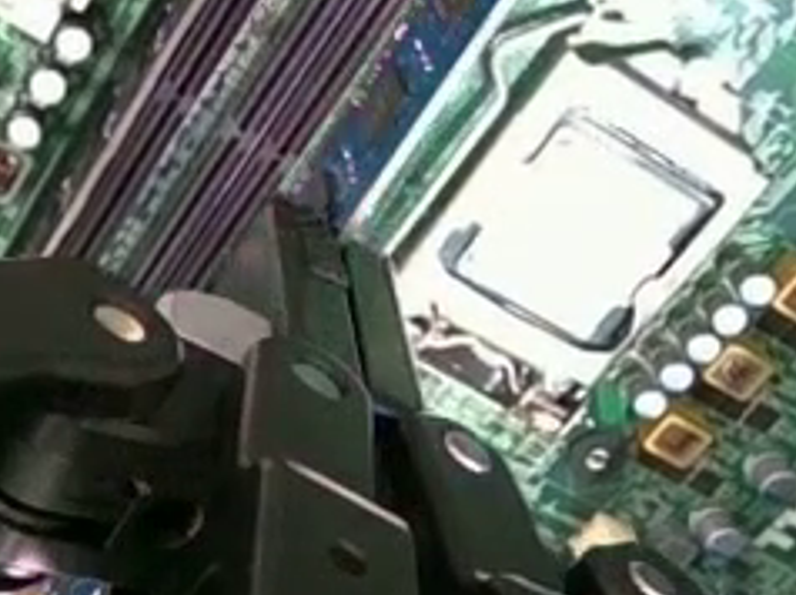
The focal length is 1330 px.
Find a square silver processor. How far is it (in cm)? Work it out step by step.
Position in the image: (603, 192)
Edges: (487, 342), (672, 101)
Apparent size = sqrt((672 - 487)**2 + (342 - 101)**2) = 304 px
Physical size ~ 5.4 cm
Depth = focal length * physical size / apparent size = 1330 * 5.4 / 304 = 23.6 cm
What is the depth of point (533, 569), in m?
0.114
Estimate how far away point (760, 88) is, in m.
0.229
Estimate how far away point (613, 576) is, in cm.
11.9
